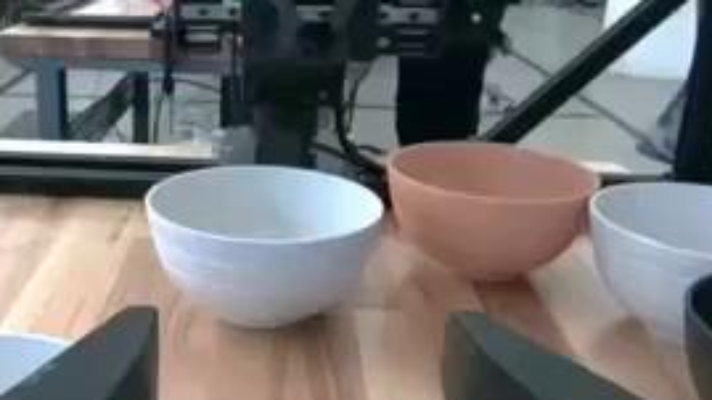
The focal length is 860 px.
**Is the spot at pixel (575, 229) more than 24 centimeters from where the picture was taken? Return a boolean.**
true

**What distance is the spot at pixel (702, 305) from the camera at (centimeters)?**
Estimated at 47.8 centimeters.

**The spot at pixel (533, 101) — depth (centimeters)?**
That's 75.7 centimeters.

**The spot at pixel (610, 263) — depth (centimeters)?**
Looks like 55.1 centimeters.

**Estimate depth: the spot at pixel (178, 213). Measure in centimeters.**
Estimated at 56.2 centimeters.

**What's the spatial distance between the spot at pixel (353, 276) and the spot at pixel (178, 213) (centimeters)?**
It's about 13.1 centimeters.

